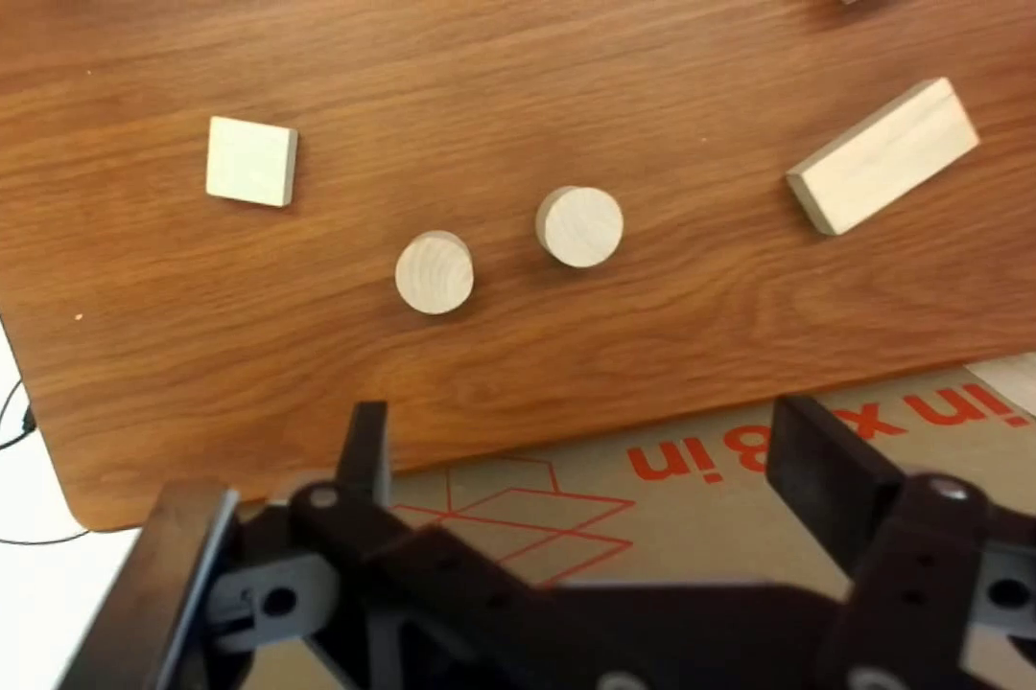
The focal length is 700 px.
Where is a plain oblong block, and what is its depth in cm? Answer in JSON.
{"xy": [913, 137], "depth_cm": 25.8}
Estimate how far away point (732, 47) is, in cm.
26.8
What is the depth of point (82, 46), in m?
0.272
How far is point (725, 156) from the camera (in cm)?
27.6
